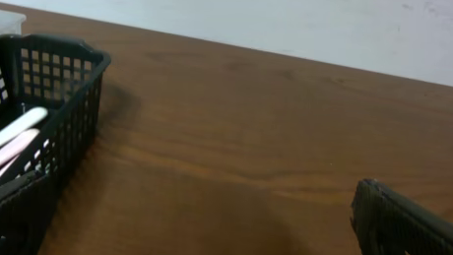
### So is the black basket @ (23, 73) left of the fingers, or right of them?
Pretty sure it's left.

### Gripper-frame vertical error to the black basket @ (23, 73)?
It's 6.7 centimeters down in the gripper's frame.

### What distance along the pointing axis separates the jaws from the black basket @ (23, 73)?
Roughly 25.6 centimeters.

